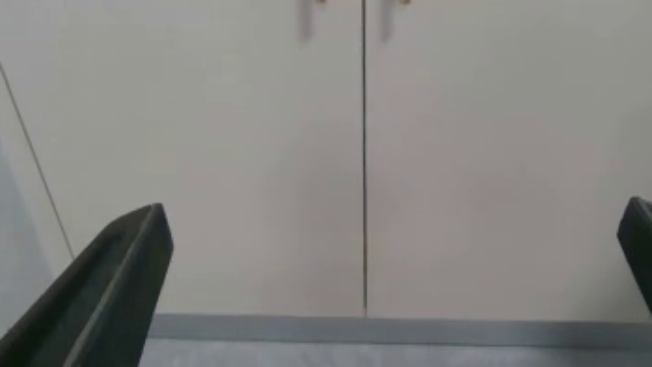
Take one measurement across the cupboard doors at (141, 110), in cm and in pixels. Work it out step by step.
Real size ≈ 39.5 cm
Endpoints: (19, 110), (362, 110)
Apparent size = 362 − 19 = 343 px
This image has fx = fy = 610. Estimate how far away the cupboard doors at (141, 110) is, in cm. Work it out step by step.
Distance = focal length × real size ÷ apparent size = 610 × 39.5 ÷ 343 = 70.2 cm
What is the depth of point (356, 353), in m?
1.02
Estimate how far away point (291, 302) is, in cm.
90.1
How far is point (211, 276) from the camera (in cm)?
86.8
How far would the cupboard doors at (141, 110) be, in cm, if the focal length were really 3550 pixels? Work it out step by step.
Distance = focal length × real size ÷ apparent size = 3550 × 39.5 ÷ 343 = 408.8 cm
